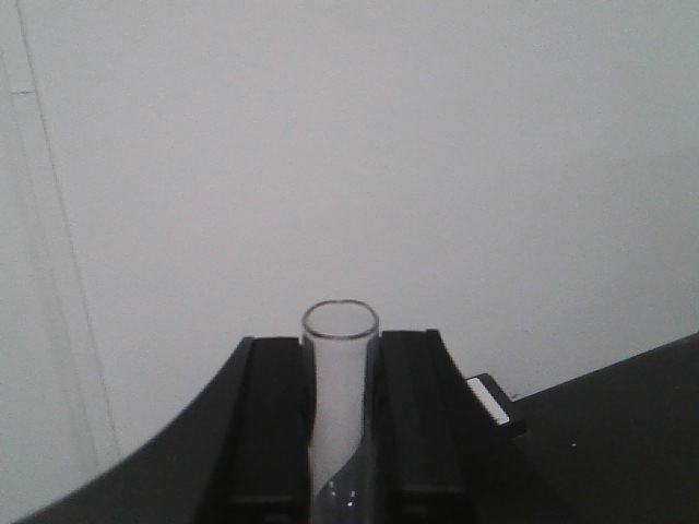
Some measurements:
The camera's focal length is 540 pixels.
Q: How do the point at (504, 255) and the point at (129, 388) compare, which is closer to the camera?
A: It's the point at (129, 388).
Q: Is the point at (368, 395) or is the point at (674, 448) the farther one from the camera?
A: The more distant is the point at (674, 448).
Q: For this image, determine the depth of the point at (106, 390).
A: 666 millimetres from the camera.
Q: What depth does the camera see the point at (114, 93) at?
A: It's about 644 millimetres away.
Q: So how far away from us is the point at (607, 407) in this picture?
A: Around 875 millimetres.
